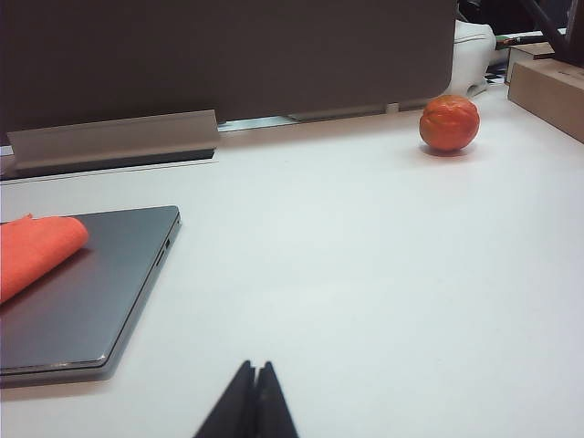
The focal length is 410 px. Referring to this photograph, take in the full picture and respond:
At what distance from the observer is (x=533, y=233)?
396mm

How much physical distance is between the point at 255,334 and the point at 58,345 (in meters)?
0.143

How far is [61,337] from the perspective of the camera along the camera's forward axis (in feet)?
1.019

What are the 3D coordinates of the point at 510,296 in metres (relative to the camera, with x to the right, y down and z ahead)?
(0.167, 0.061, 0.327)

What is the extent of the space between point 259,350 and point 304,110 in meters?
0.534

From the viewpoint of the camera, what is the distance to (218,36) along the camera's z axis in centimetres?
68.0

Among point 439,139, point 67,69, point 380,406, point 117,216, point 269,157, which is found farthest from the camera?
point 67,69

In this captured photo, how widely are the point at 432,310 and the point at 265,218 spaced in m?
0.221

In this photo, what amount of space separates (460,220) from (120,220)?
1.207ft

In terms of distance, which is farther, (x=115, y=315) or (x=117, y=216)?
(x=117, y=216)

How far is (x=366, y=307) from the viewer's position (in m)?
0.332

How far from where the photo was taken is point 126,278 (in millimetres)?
367

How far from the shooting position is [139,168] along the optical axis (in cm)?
66.4

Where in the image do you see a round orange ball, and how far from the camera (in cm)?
[449, 121], 55.0 cm

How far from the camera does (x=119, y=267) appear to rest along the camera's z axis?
0.383 m

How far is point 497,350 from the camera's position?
282mm

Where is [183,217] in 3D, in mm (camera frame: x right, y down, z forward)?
(-137, 0, 500)
